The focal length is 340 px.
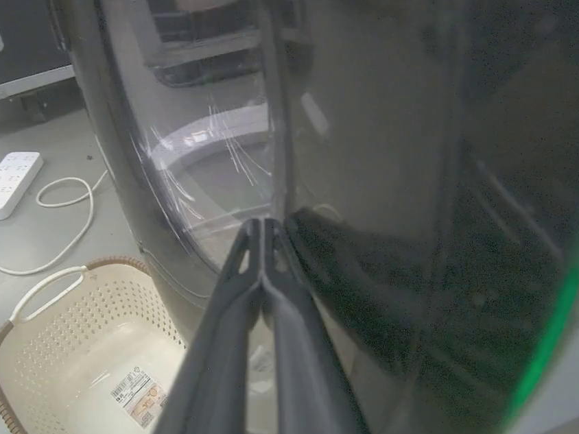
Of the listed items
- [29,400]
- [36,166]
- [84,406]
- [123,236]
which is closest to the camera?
[29,400]

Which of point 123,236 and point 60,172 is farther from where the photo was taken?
point 60,172

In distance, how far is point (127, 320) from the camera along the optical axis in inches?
22.54

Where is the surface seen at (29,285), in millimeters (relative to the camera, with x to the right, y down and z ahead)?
(-512, 137, 607)

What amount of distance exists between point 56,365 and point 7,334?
0.12m

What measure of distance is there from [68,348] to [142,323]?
11.9 centimetres

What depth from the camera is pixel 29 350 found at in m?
0.44

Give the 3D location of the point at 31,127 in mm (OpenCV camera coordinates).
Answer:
(-845, -296, 1002)

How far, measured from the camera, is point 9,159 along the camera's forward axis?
0.83 metres

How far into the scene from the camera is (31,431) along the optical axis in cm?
34.1

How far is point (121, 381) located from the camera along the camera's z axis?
51.1 centimetres

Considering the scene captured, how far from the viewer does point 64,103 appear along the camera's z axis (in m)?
1.12

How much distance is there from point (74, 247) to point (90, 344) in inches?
9.85

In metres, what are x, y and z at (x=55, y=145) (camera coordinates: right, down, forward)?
(-0.712, -0.217, 0.941)

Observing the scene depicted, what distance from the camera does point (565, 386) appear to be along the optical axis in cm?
18.0

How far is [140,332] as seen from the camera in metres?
0.57

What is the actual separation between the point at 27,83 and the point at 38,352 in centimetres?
82.1

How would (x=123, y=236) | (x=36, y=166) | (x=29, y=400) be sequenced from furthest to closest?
(x=36, y=166), (x=123, y=236), (x=29, y=400)

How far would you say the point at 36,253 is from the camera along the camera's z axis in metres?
0.67

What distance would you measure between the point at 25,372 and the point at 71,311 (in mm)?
98

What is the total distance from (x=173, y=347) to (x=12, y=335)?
23.5 cm

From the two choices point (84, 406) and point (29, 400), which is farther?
point (84, 406)
